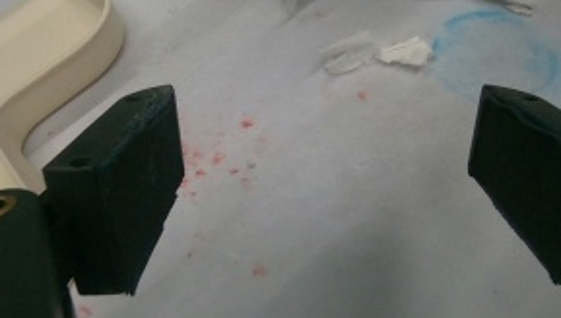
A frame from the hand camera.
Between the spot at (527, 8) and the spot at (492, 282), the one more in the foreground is the spot at (492, 282).
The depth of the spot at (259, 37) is 18.9 cm.
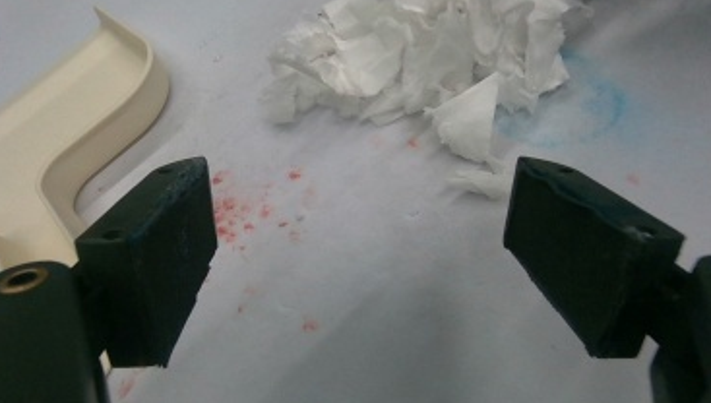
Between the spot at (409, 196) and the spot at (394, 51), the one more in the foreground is the spot at (409, 196).
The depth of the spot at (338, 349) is 12.2 cm.
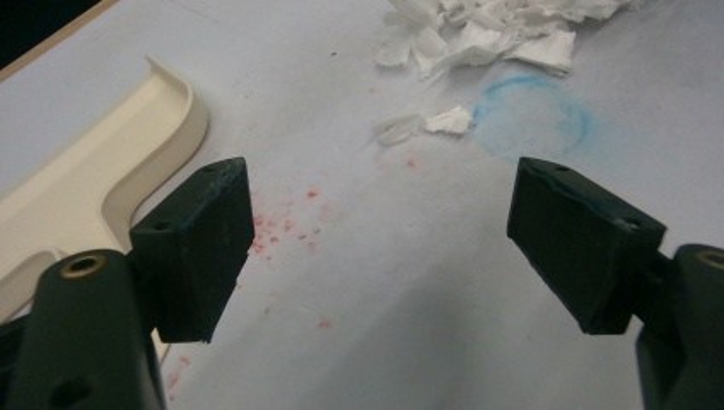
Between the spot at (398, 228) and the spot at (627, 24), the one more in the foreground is the spot at (398, 228).
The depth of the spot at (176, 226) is 7.3 cm.
